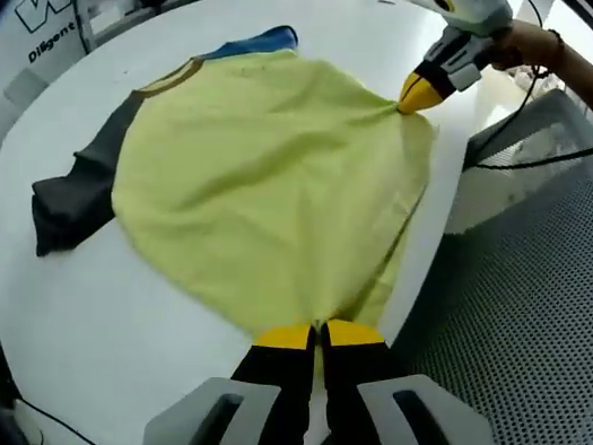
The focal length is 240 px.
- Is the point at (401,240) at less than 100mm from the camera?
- No
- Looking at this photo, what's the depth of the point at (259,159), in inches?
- 8.0in
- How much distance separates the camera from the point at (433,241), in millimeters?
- 188mm
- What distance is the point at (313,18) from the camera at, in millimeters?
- 463mm
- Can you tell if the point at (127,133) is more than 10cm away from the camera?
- Yes
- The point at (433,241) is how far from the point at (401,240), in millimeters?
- 35mm
